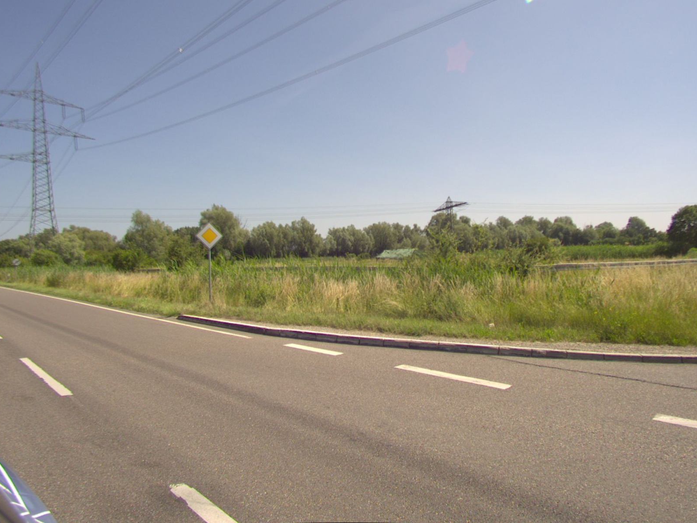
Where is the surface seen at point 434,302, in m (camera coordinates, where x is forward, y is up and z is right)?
(10.06, -0.92, 1.99)

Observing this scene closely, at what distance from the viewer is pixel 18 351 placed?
25.6ft

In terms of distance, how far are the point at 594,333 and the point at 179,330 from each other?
896 centimetres

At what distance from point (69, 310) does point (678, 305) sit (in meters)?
18.7

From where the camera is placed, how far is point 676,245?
210ft

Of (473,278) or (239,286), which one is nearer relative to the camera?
(473,278)

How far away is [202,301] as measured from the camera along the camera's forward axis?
53.8ft

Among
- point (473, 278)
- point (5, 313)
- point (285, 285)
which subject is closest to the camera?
point (473, 278)

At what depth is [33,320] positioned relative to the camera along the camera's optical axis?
12777 mm

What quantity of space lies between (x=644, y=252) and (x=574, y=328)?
69657 mm

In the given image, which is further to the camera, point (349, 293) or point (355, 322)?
point (349, 293)

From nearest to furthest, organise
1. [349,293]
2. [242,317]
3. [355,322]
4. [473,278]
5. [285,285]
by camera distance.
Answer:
1. [355,322]
2. [242,317]
3. [473,278]
4. [349,293]
5. [285,285]

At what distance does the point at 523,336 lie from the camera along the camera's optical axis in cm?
785

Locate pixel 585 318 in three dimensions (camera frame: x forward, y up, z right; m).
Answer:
(8.15, -1.04, 4.46)

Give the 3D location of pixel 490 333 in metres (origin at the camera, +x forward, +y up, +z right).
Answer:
(8.05, -1.30, 2.63)

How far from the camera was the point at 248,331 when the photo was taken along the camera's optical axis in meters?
9.96

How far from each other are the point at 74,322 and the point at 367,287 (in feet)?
28.0

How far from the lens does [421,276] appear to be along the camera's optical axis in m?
13.0

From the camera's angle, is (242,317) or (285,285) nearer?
(242,317)

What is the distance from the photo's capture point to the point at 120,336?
375 inches

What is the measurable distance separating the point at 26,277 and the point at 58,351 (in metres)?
44.3

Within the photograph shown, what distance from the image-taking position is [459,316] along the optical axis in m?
9.58

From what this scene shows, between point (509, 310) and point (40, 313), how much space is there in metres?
15.5
